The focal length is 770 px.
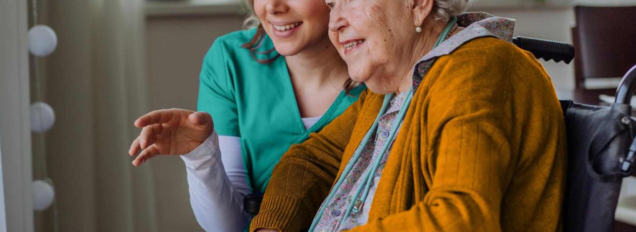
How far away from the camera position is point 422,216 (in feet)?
3.13

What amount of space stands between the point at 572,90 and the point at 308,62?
1.30m

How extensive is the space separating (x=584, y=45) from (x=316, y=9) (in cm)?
162

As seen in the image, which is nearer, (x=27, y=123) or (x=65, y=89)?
(x=27, y=123)

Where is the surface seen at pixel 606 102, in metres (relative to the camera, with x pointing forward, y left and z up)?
(2.27, -0.82, 0.04)

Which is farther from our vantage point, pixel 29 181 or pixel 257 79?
pixel 29 181

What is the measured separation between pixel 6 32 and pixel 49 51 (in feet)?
0.65

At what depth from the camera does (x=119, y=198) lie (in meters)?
2.50

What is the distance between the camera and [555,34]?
331cm

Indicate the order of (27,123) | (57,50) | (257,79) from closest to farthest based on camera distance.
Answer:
(257,79)
(27,123)
(57,50)

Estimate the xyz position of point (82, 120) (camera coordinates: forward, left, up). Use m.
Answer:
(2.43, 0.75, -0.01)

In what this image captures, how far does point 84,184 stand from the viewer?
2459 mm

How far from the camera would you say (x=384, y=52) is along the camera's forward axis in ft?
3.94

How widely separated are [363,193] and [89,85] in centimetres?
144

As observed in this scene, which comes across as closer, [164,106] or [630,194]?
[164,106]

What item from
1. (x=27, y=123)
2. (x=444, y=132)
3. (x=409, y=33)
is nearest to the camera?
(x=444, y=132)

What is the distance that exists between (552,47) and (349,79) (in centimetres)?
42

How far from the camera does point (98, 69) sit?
2450mm

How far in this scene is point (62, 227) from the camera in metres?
2.49

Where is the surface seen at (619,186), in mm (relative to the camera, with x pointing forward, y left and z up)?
(1074, -407, -95)

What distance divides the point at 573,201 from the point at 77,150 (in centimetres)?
175

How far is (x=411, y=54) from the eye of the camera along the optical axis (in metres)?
1.22

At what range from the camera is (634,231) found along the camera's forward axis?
2220 mm
